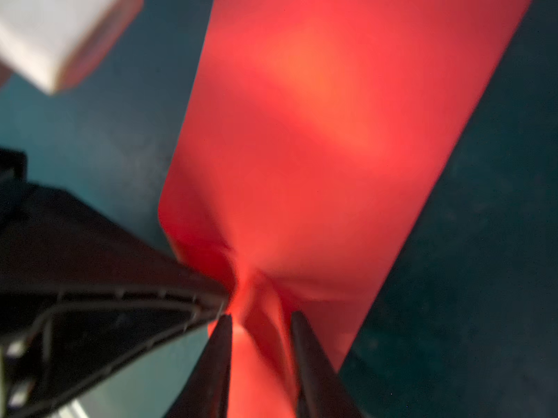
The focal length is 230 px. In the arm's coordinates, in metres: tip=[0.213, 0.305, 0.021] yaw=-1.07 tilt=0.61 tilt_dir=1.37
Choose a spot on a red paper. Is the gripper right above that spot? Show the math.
Red paper: at (338, 90)
Going straight down, the gripper lands at: (263, 318)
Offset right in the image ≈ 0.028 m
Offset up in the image ≈ 0.085 m
Image right, in the arm's axes = (cos(yaw), sin(yaw)) = (cos(-1.07), sin(-1.07)) = (0.480, -0.877)
Image up, in the arm's axes = (-sin(yaw), cos(yaw)) = (0.877, 0.480)
Move = offset right · image right + offset up · image up = 0.028 · (0.480, -0.877) + 0.085 · (0.877, 0.480) = (0.088, 0.016) m
Target = tip + move = (0.213, 0.305) + (0.088, 0.016) = (0.301, 0.321) m
Distance to move = √(0.088² + 0.016²) = 0.089 m
Lined up (within 0.02 m)? 0.089 ≥ 0.02, so no
